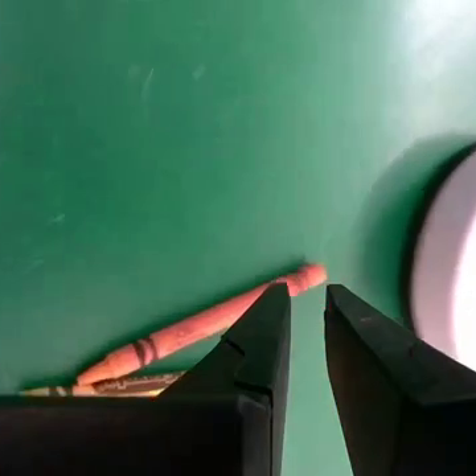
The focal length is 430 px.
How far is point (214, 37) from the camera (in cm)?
13.9
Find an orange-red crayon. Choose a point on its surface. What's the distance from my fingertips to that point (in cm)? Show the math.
Where the fingertips would meet: pixel (314, 307), depth ≈ 10.9 cm
Orange-red crayon: pixel (205, 328), depth ≈ 15.1 cm
Ahead = object depth - fingertip depth = 15.1 - 10.9 = 4.2 cm
Right of the fingertips ≈ -3.4 cm
Down from the fingertips ≈ 1.5 cm
Distance = √(ahead² + right² + down²) = √(4.2² + (-3.4)² + 1.5²) = 5.6 cm
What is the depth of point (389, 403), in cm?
6.7
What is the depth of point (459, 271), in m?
0.175
